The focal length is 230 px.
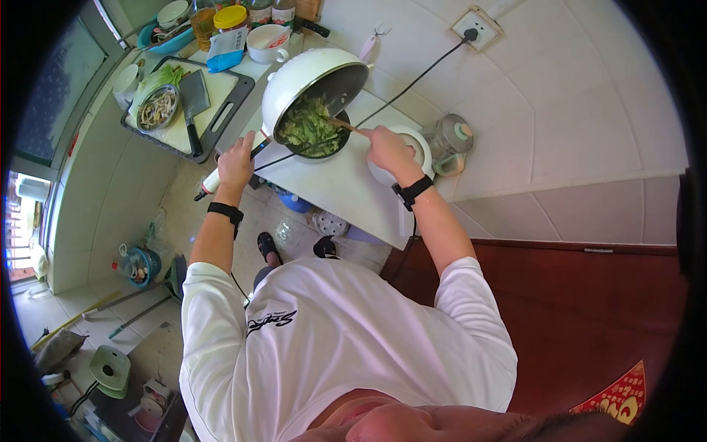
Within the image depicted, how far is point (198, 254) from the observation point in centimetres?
32.6

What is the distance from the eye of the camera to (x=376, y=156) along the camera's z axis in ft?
1.452

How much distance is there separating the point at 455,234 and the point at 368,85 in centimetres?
62.1

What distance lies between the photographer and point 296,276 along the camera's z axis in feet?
1.291

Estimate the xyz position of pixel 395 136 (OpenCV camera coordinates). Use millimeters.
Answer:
(93, -179, 429)

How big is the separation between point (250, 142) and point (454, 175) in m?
0.634

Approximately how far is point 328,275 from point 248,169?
295mm

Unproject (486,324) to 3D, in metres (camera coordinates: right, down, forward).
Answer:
(0.197, 0.143, 0.260)

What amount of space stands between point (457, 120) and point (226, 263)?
0.773 metres

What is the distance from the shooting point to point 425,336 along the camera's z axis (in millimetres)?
254

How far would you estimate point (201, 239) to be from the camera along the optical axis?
34.1 centimetres

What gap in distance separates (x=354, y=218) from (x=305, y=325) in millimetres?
489

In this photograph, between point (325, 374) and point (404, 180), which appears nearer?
point (325, 374)

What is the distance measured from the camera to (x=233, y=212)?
0.420m

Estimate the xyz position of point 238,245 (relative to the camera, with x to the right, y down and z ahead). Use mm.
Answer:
(-681, 128, 1267)

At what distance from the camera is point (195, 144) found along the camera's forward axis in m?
0.438

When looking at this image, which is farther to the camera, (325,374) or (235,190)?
(235,190)

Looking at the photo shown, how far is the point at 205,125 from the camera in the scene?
1.520 ft

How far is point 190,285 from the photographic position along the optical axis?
286mm

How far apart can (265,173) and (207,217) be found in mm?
316
